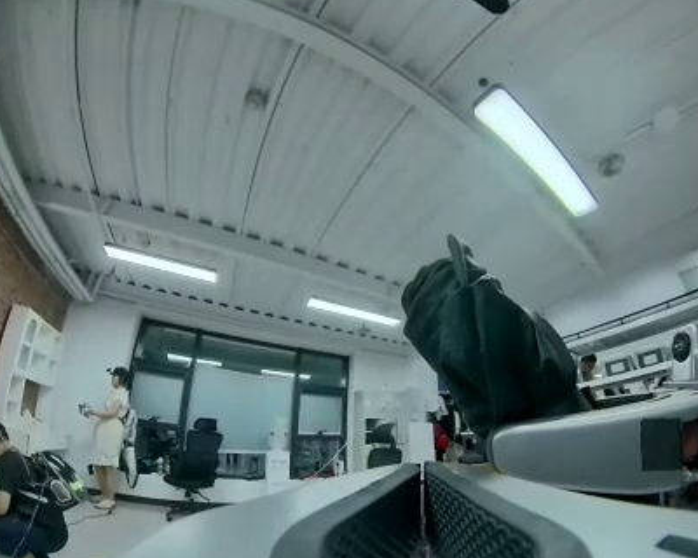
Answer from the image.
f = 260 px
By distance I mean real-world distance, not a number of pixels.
Going straight from the point at <365, 422> to the point at <227, 215> covers 3.5 m.
In this image, the depth of the point at <365, 325> is roughly 4.6 m.
The camera sees the point at <222, 244> at a depth of 2.6 m.
In this image, the depth of the point at <639, 276> is roughly 2.6 m.
